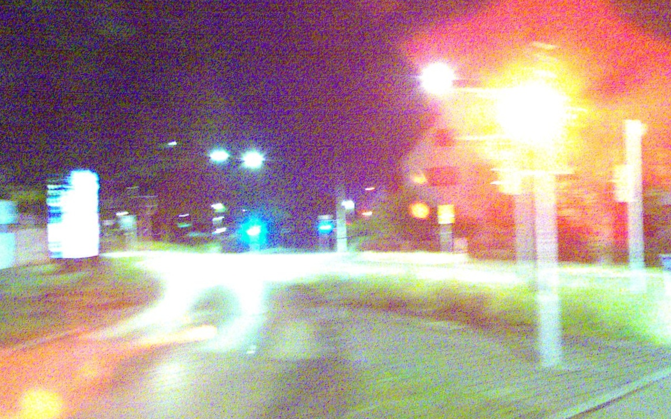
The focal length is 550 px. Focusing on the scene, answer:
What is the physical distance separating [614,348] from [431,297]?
3.97 meters

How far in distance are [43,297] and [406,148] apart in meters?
33.1

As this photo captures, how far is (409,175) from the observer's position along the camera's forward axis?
42885 mm

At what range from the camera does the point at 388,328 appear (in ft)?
29.7

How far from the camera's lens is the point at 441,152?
140ft

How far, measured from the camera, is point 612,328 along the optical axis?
27.9 feet

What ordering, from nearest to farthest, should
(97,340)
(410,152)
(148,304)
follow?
(97,340) < (148,304) < (410,152)

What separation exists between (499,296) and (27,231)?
26773 mm

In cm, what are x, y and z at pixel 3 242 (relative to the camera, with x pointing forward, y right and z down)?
(2659, -1663, 159)

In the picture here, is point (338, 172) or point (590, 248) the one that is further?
point (338, 172)

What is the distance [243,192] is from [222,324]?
6046cm

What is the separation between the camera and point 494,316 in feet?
32.8

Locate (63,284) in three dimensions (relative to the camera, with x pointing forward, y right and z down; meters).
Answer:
(13.45, -6.86, 1.82)

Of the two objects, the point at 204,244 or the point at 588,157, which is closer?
the point at 588,157

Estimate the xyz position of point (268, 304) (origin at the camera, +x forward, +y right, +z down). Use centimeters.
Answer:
(1226, -152, 205)

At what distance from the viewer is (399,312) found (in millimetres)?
11005

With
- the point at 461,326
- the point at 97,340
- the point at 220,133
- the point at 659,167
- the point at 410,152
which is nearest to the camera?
the point at 97,340

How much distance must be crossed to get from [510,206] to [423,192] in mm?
6317

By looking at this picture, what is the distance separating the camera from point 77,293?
12.9 m

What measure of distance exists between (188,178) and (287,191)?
1183 cm

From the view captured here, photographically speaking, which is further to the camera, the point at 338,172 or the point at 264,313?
the point at 338,172

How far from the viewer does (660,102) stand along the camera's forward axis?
69.4ft

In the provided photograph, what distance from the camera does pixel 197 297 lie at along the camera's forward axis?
1332 centimetres
